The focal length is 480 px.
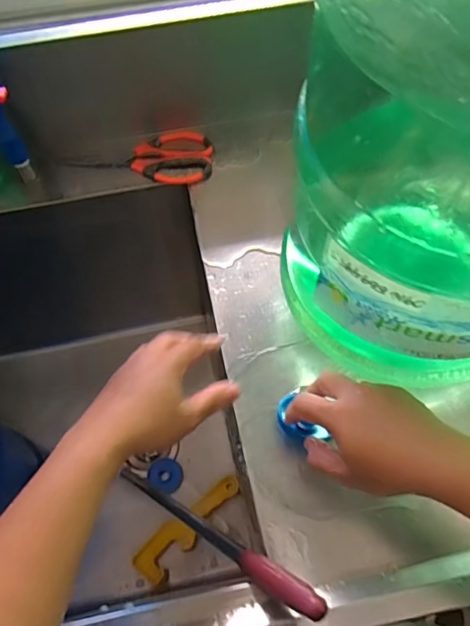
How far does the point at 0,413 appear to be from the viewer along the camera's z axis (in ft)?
3.34

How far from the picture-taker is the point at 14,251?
1059 millimetres

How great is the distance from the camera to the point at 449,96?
0.20 meters

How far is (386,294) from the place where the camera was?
34.3 centimetres

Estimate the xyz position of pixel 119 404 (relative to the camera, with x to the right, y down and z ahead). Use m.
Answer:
(-0.087, 0.069, 0.362)

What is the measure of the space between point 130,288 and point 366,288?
97.3cm

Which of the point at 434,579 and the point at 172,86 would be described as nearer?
the point at 434,579

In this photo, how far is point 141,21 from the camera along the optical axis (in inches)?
21.42

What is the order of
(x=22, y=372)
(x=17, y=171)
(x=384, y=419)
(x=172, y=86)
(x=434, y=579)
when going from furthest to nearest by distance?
1. (x=22, y=372)
2. (x=172, y=86)
3. (x=17, y=171)
4. (x=434, y=579)
5. (x=384, y=419)

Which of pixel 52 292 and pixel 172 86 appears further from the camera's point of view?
pixel 52 292

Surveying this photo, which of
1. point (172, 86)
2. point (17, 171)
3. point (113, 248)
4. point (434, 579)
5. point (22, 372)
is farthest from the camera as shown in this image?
point (113, 248)

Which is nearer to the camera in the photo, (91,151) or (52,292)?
(91,151)

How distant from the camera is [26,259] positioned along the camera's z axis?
3.553 feet

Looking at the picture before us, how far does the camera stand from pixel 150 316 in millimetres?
1284

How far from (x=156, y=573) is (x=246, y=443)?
1.318ft

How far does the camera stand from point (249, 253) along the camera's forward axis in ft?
1.86

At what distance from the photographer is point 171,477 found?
2.693 ft

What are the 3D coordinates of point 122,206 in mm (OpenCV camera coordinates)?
(-277, -263, 1197)

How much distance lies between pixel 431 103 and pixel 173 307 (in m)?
1.12

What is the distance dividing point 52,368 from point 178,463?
1.486 ft

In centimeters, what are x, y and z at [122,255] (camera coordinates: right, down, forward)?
(-28.7, -14.7, 123.0)

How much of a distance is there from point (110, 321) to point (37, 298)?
0.19 m

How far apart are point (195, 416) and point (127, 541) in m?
0.52
